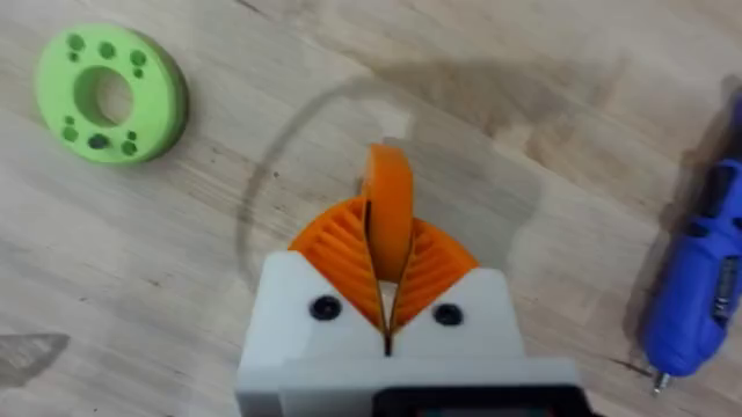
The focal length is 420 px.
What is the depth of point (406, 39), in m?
0.279
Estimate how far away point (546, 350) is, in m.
0.335
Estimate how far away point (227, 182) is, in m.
0.301
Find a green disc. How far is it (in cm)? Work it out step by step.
Pixel: (94, 51)
Opposite edges: (111, 26), (111, 163)
Apparent size = 163 − 26 = 137 px
Real size ≈ 8.5 cm
Distance from the camera = focal length × real size ÷ apparent size = 420 × 8.5 ÷ 137 = 26.1 cm
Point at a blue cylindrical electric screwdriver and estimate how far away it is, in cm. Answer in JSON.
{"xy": [693, 307], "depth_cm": 28.5}
